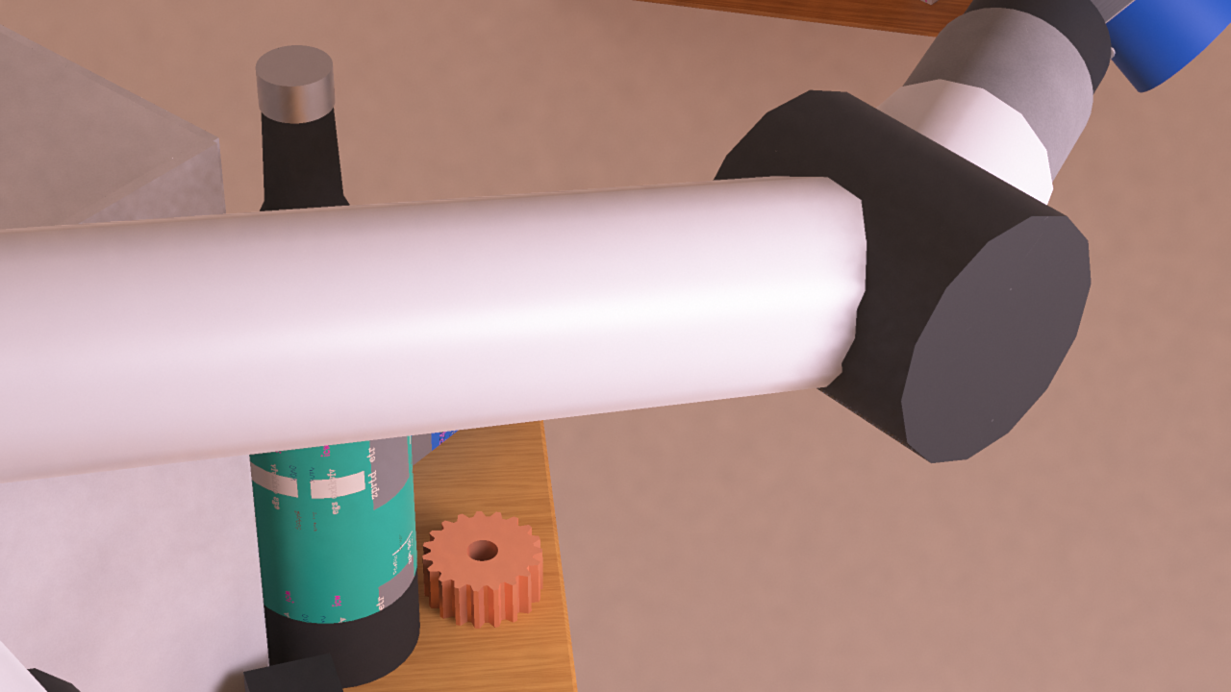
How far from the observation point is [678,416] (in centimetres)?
270.8

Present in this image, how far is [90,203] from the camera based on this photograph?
105.3 centimetres

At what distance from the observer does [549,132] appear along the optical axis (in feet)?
10.135

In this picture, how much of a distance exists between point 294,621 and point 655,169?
5.964 ft

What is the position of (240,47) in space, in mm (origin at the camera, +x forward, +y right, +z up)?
(3221, -419, 334)

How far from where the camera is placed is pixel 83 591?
3.707ft

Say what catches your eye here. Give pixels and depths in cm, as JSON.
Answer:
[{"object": "gear", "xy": [483, 569], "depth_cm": 130.2}]

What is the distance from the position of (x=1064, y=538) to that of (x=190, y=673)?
148.4 cm

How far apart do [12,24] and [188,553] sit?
7.192 feet

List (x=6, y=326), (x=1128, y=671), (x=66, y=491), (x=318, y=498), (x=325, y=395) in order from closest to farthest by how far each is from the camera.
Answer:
(x=6, y=326), (x=325, y=395), (x=66, y=491), (x=318, y=498), (x=1128, y=671)

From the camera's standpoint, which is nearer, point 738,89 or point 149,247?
point 149,247

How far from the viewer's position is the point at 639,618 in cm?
248.9

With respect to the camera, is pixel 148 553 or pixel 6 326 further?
pixel 148 553

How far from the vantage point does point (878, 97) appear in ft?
10.323

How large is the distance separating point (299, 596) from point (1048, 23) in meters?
0.415

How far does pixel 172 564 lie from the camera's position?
116.8cm

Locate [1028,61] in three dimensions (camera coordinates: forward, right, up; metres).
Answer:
(1.034, 0.149, 0.102)

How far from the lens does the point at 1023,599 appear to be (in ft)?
8.239
